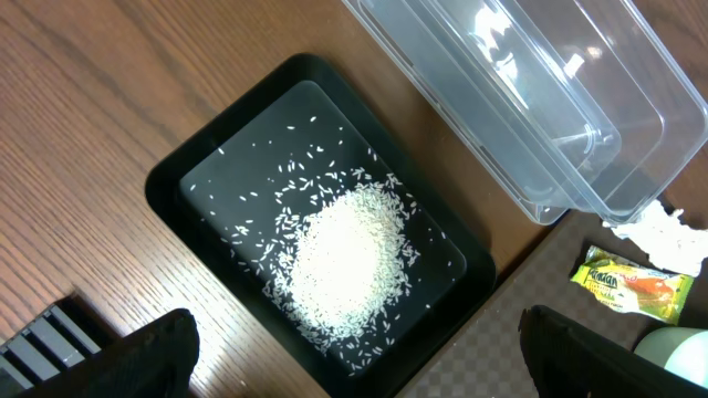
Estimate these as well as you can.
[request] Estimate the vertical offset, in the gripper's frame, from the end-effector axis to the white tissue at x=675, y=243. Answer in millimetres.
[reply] down 139 millimetres
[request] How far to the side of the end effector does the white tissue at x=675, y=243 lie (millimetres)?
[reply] right 344 millimetres
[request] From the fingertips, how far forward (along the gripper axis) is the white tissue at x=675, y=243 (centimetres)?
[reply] 25.4 centimetres
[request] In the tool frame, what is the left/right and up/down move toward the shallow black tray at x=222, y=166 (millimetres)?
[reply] left 121 millimetres and down 44 millimetres
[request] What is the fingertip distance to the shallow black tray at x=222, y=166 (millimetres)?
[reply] 267 millimetres
